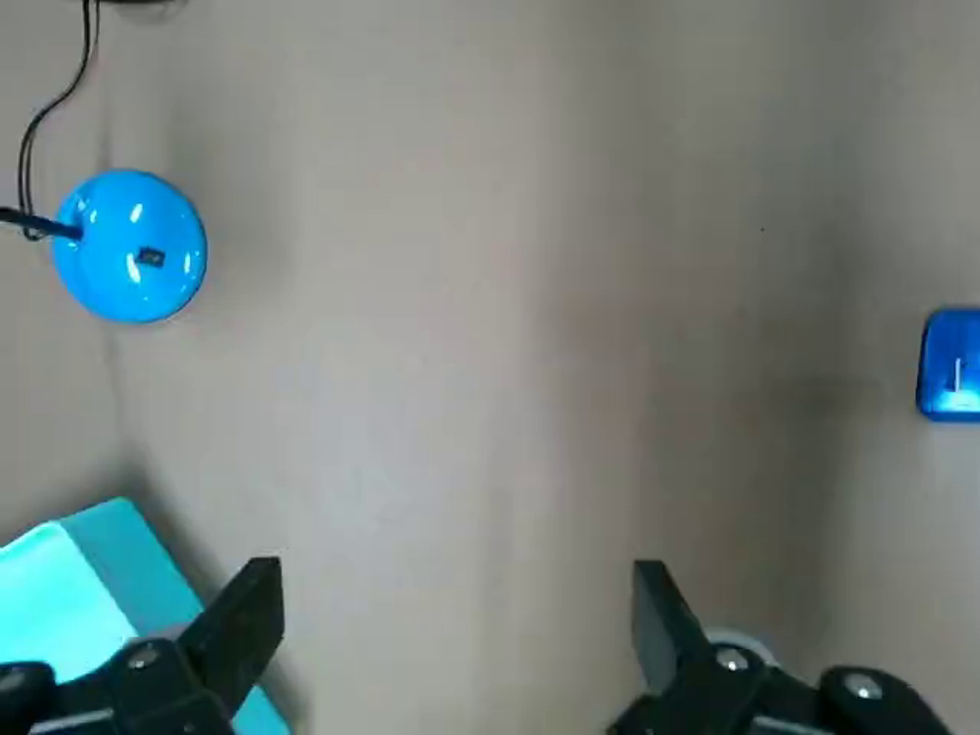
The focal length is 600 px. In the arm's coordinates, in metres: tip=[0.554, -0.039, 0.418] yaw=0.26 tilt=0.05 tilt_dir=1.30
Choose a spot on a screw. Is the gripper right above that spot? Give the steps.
Screw: pixel (859, 685)
Where the gripper would land: (481, 391)
Gap right in the image ≈ 0.063 m
Gap up in the image ≈ 0.009 m (measured in the arm's xy plane; from this camera angle, the point appears below the landing spot)
Image right, in the arm's axes = (cos(yaw), sin(yaw)) = (cos(0.26), sin(0.26)) = (0.966, 0.257)
Image up, in the arm's axes = (-sin(yaw), cos(yaw)) = (-0.257, 0.966)
Move = gap right * image right + gap up * image up = 0.063 * (0.966, 0.257) + 0.009 * (-0.257, 0.966) = (0.059, 0.025) m
New position = tip + move = (0.554, -0.039) + (0.059, 0.025) = (0.613, -0.014) m
Length of the move = sqrt(0.059^2 + 0.025^2) = 0.064 m
Lined up (within 0.02 m)? 0.064 >= 0.02, so no
